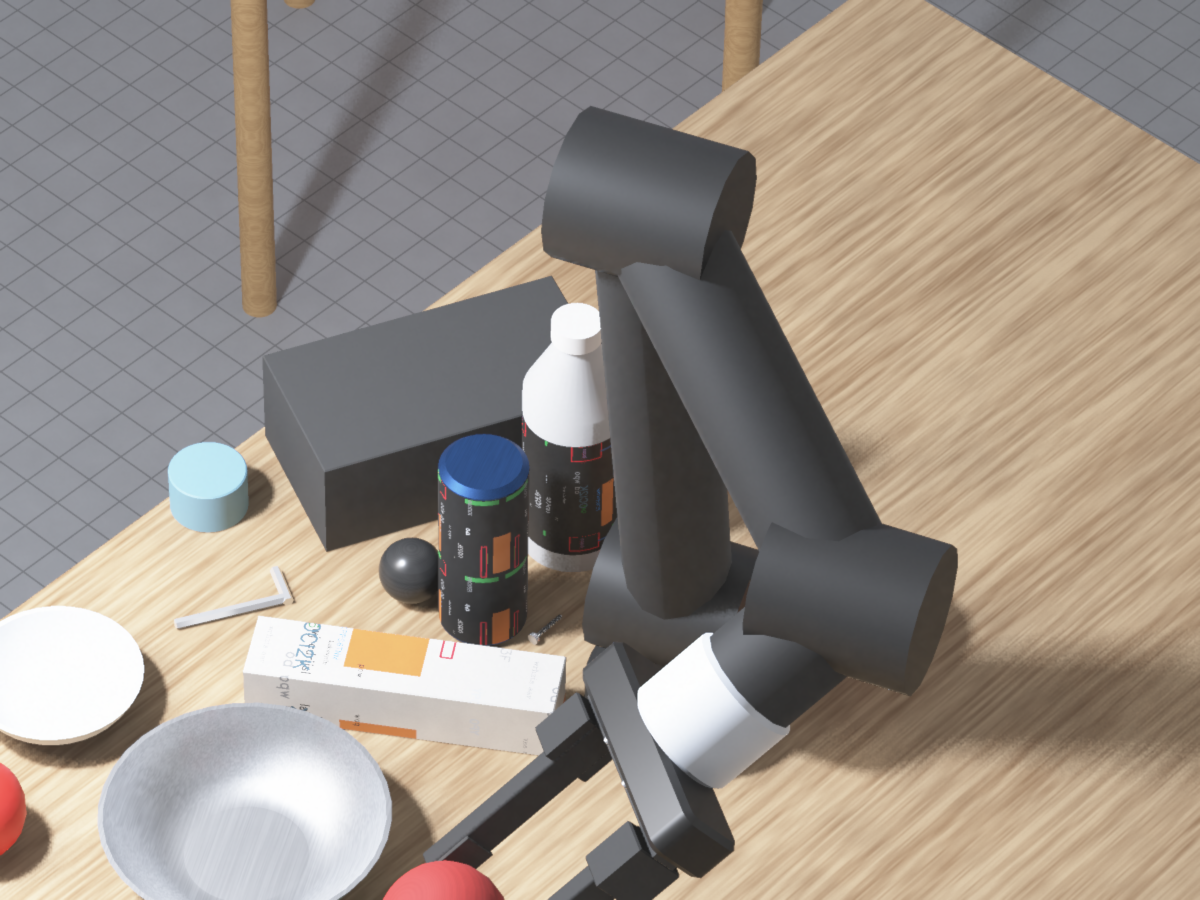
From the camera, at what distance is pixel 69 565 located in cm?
417.3

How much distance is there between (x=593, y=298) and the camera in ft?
11.240

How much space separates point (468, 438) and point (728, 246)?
41.4 cm

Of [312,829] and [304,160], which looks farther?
[304,160]

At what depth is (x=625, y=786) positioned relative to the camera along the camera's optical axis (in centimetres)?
278.8

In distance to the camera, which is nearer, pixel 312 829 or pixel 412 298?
pixel 312 829

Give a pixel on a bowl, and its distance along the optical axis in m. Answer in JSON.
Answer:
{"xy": [244, 807], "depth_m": 3.120}

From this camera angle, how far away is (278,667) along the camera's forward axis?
3148 mm

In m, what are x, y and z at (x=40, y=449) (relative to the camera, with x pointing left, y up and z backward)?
(0.442, 0.000, -4.259)

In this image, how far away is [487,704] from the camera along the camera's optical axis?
10.275 feet

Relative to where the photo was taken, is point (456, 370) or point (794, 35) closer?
point (456, 370)

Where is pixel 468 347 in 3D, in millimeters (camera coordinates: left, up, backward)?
(80, 63, -3292)

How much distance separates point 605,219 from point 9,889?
59.4 cm

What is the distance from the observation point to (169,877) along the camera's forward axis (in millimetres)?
3080

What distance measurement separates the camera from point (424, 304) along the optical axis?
14.378 ft

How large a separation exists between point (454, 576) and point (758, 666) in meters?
0.452

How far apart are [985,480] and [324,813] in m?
0.487

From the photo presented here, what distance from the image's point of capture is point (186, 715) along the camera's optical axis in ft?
10.234
